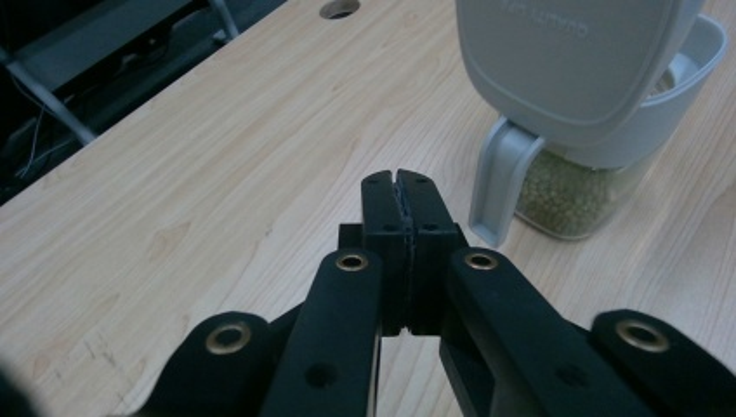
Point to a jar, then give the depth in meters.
(599, 131), 0.136 m
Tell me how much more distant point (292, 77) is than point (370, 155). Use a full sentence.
The offset in depth of point (292, 77) relative to point (370, 155) is 0.088 m.
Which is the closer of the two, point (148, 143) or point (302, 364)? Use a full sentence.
Looking at point (148, 143) and point (302, 364), what sits nearer the lens is point (302, 364).
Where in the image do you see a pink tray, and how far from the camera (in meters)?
The camera can't see the pink tray from here.
